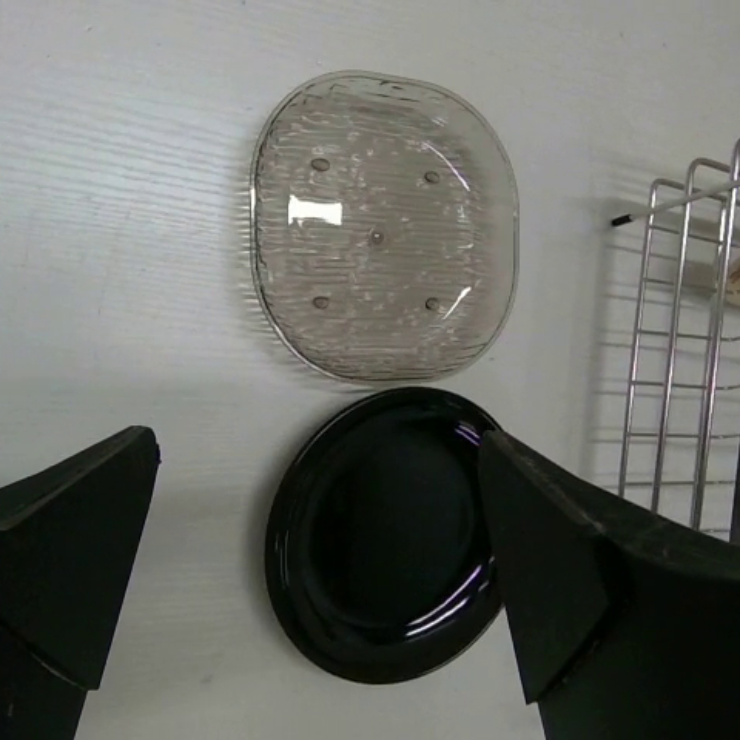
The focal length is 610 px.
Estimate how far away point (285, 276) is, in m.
0.28
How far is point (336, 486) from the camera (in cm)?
29.0
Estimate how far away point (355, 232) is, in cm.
29.8
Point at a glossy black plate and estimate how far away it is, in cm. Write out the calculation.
Pixel: (380, 561)
Edge pixels: (381, 394), (383, 682)
Size in pixels = √((383 − 381)² + (682 − 394)²) = 288 px
True size ≈ 14.7 cm
Distance = focal length × true size ÷ size in pixels = 610 × 14.7 ÷ 288 = 31.1 cm
